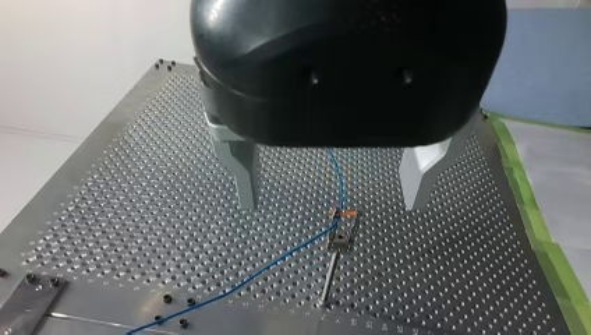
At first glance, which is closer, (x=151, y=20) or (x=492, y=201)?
(x=492, y=201)

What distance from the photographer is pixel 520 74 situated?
1140 mm

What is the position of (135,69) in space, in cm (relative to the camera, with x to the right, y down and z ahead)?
(-62.0, -42.1, 160.4)

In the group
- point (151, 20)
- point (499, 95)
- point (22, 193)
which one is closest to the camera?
point (499, 95)

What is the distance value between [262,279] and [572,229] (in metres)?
0.55

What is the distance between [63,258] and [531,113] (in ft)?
3.56

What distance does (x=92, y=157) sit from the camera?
737 mm

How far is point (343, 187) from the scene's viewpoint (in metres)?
0.75

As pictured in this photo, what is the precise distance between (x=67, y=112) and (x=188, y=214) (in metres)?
1.41

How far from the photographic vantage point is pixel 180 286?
0.55 meters

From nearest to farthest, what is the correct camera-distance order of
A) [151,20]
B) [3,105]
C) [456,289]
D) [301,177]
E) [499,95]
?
[456,289] < [301,177] < [499,95] < [151,20] < [3,105]

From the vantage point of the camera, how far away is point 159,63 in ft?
3.43

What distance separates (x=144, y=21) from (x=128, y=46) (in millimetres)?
126

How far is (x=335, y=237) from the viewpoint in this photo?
1.571ft

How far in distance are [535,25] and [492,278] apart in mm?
914

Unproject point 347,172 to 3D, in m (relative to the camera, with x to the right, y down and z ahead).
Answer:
(0.088, -0.016, 0.789)

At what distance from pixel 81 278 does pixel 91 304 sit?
1.81 inches

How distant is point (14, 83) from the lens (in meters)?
1.70

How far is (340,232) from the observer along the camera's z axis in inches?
18.62

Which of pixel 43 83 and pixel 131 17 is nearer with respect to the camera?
pixel 131 17

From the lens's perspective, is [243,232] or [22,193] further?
[22,193]

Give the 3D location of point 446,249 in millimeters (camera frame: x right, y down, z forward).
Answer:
(229, 107, 664)

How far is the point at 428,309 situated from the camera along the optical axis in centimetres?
57.1
